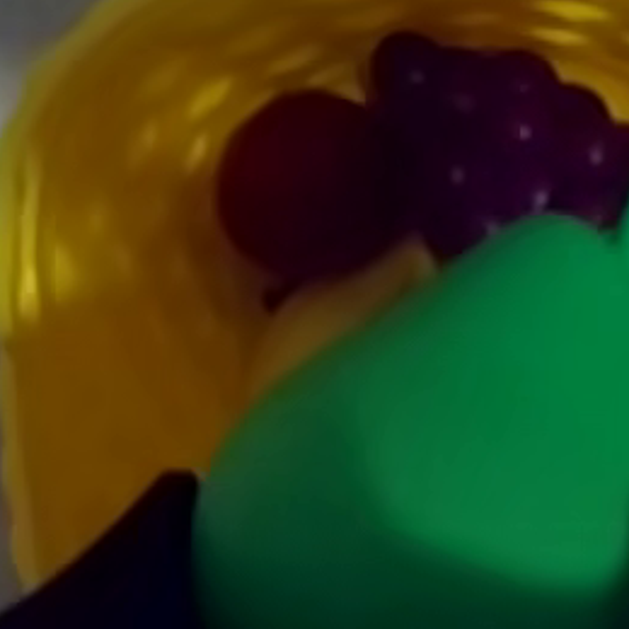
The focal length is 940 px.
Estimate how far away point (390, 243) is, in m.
0.25
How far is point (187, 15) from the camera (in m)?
0.19
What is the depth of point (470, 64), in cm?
23.2
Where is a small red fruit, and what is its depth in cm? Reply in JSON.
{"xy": [291, 182], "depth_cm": 24.3}
